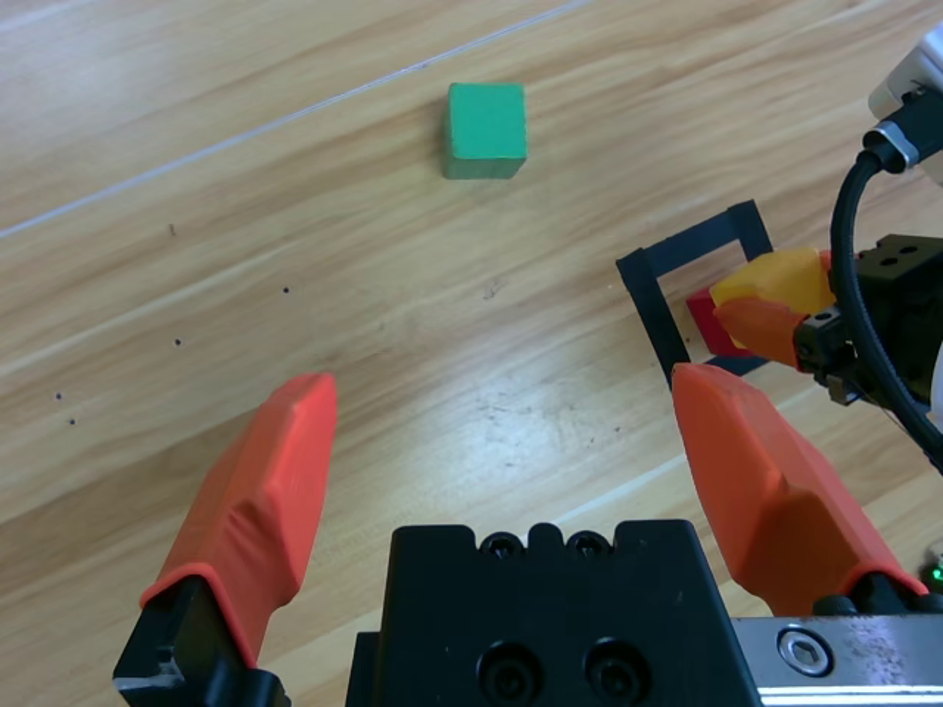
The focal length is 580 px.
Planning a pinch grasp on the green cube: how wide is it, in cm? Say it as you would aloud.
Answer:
four centimetres
